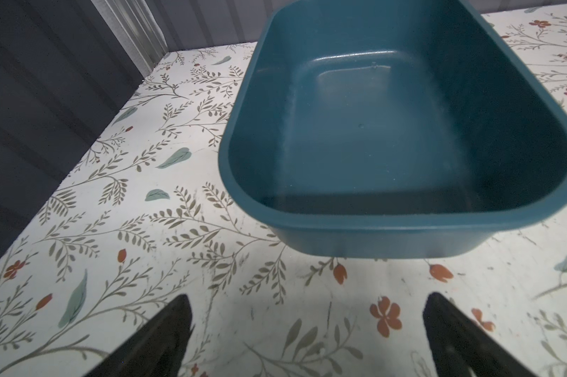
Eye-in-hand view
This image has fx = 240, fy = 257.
How much left-right adjustment before the fingers are lined up with the teal tub @ (x=540, y=102) in centimeters? Digits only. Use signs: + is right.
11.3
How much farther forward along the gripper's axis is the teal tub @ (x=540, y=102) than the fingertips in centimeters? Digits only.
5.3
